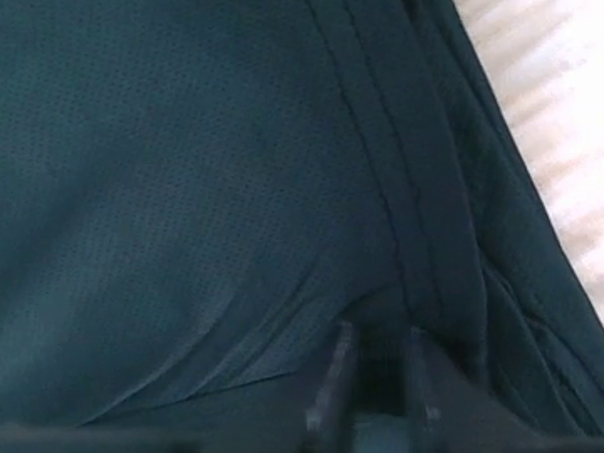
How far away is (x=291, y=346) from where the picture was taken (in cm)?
16.4

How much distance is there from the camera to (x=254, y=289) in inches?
6.34

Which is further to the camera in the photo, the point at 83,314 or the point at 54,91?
the point at 83,314

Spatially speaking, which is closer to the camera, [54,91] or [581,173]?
[581,173]

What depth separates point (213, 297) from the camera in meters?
0.165

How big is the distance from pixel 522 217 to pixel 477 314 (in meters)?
0.024

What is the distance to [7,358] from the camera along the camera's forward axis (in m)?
0.191

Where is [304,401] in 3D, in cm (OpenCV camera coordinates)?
(0.0, 2.6, 9.8)

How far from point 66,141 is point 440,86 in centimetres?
8.7

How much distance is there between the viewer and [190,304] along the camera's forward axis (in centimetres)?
16.8

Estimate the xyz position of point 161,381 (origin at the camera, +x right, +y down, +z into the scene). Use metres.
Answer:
(-0.037, 0.042, 0.179)

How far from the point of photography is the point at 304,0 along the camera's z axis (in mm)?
135

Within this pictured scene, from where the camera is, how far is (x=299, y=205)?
0.491 ft

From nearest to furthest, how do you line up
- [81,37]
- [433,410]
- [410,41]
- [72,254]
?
[433,410] → [410,41] → [81,37] → [72,254]

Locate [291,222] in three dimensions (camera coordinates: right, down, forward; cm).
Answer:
(-0.2, -0.1, 15.2)

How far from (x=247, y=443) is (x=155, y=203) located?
9.1cm

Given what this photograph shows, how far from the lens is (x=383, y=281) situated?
0.148 metres

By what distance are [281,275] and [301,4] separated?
2.39 inches

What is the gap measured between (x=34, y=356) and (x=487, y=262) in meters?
0.125

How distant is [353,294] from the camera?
152 millimetres

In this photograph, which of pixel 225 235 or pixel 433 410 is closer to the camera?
pixel 433 410

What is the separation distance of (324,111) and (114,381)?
9.6 centimetres

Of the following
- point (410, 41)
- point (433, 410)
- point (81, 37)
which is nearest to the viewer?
point (433, 410)
